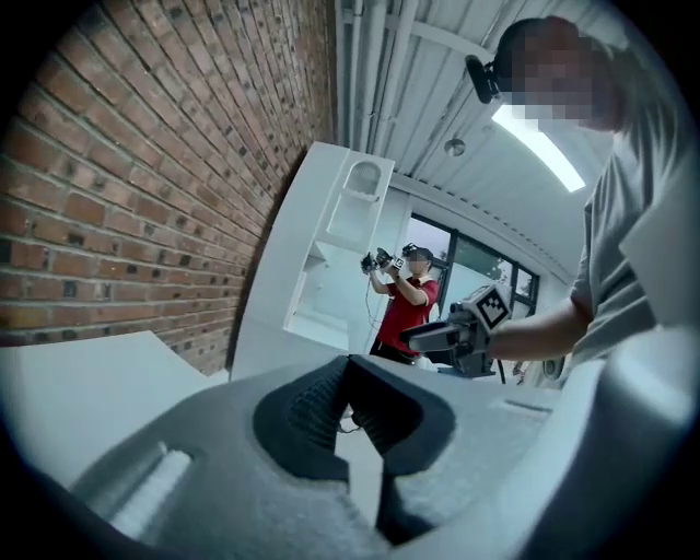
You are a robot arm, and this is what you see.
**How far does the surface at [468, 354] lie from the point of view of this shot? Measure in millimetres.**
I'd estimate 242 millimetres.

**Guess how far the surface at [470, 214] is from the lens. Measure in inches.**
Depth: 85.5 inches.

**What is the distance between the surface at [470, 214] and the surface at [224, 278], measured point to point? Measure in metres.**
I get 3.073 metres.

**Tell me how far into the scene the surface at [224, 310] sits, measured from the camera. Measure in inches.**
About 28.4 inches from the camera.

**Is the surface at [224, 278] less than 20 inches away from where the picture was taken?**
no

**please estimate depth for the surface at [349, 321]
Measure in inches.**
About 82.1 inches from the camera.

